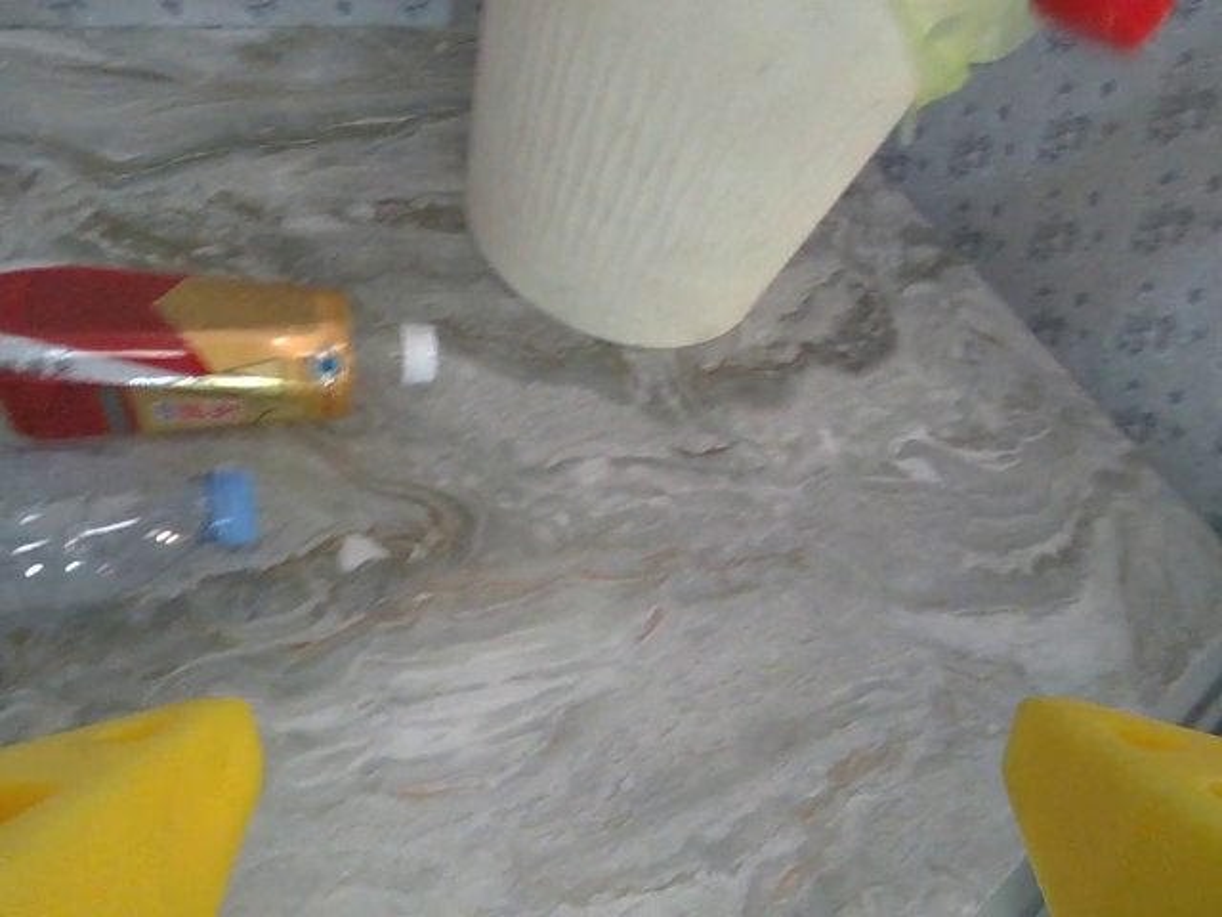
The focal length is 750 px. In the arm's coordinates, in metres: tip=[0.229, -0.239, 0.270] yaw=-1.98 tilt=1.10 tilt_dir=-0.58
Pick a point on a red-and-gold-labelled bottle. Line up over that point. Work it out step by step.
Red-and-gold-labelled bottle: at (172, 352)
Going straight down, the gripper lands at: (422, 910)
Error right in the picture ≈ -0.142 m
Error up in the picture ≈ 0.191 m
Picture right, in the arm's axes = (cos(yaw), sin(yaw)) = (cos(-1.98), sin(-1.98)) = (-0.398, -0.917)
Picture up, in the arm's axes = (-sin(yaw), cos(yaw)) = (0.917, -0.398)
Move = error right × picture right + error up × picture up = -0.142 × (-0.398, -0.917) + 0.191 × (0.917, -0.398) = (0.232, 0.054) m
Target = tip + move = (0.229, -0.239) + (0.232, 0.054) = (0.461, -0.185) m
Distance to move = √(0.232² + 0.054²) = 0.238 m
Lined up before the move (within 0.02 m)? 0.238 ≥ 0.02, so no
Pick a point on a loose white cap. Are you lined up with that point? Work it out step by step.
Loose white cap: at (421, 352)
Going straight down, the gripper lands at: (422, 910)
Error right in the picture ≈ -0.044 m
Error up in the picture ≈ 0.235 m
Picture right, in the arm's axes = (cos(yaw), sin(yaw)) = (cos(-1.98), sin(-1.98)) = (-0.398, -0.917)
Picture up, in the arm's axes = (-sin(yaw), cos(yaw)) = (0.917, -0.398)
Move = error right × picture right + error up × picture up = -0.044 × (-0.398, -0.917) + 0.235 × (0.917, -0.398) = (0.233, -0.053) m
Target = tip + move = (0.229, -0.239) + (0.233, -0.053) = (0.462, -0.292) m
Distance to move = √(0.233² + (-0.053)²) = 0.239 m
Lined up (within 0.02 m)? 0.239 ≥ 0.02, so no
